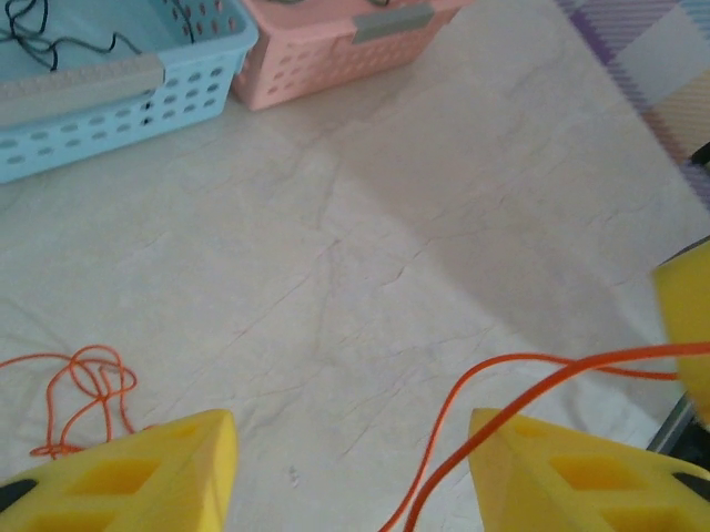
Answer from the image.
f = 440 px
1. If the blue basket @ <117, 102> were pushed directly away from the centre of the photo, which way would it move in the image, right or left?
Left.
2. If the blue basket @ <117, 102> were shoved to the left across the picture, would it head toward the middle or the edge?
The edge.
